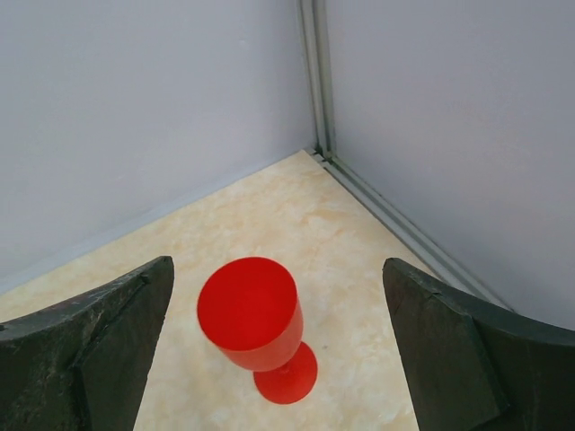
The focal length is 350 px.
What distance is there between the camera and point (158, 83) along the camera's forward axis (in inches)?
19.67

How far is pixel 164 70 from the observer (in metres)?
0.493

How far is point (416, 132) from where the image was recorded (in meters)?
0.458

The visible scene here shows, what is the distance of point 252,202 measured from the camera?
59.5 centimetres

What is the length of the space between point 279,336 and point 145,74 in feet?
1.356

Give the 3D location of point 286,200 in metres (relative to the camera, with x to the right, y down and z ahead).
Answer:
(-0.002, -0.029, 0.585)

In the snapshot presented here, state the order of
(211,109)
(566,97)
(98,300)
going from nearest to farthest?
(98,300)
(566,97)
(211,109)

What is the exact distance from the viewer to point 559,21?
0.257m

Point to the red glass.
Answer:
(252, 315)

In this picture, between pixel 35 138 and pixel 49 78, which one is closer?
pixel 49 78

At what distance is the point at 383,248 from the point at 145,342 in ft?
1.345

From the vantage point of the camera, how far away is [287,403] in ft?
1.223

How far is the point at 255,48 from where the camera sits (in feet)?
1.749

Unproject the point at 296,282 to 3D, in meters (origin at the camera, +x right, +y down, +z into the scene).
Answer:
(0.013, 0.086, 0.476)

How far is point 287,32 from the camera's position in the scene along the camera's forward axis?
1.776 feet

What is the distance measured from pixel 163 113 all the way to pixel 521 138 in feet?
1.513

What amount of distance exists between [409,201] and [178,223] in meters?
0.376

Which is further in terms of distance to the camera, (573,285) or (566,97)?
(573,285)
